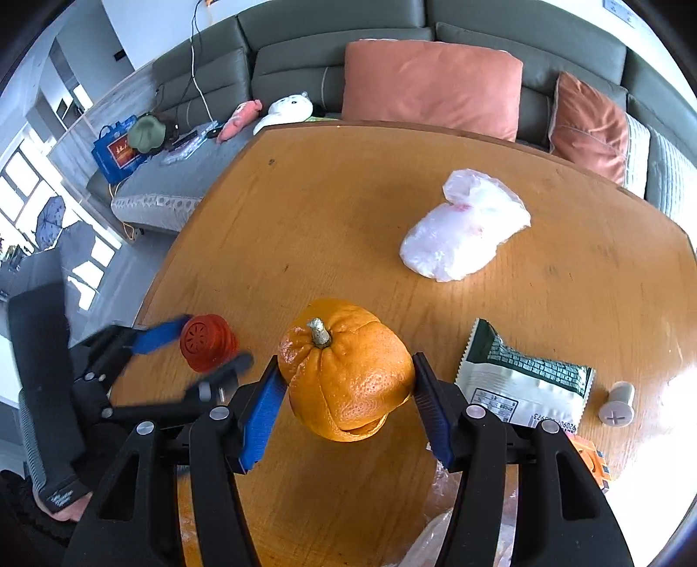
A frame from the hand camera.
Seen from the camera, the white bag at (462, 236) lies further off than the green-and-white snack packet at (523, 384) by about 3.8 cm.
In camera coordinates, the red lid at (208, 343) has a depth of 16.3 cm.
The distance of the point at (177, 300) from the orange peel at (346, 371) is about 20.2 cm.
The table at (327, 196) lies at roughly 23.0 cm from the camera.
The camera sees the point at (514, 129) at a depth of 55.0 cm.
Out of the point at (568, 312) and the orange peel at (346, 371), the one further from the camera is the point at (568, 312).
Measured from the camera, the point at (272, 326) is 18.6 cm away.
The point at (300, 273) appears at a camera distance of 20.1 cm.
